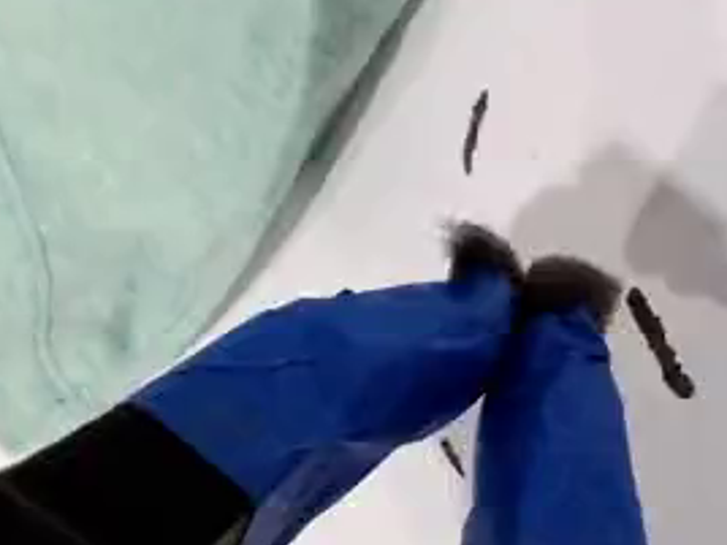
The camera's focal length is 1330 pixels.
The real-world distance between pixel (649,120) and pixel (703,117) is approximately 0.007 m.
Seen from the camera, pixel (703,117) lies at a depth of 0.146 m.
By my estimate, pixel (451,25) is 0.165 m from the camera.
The distance between the lens and pixel (552,134) is 0.158 m.
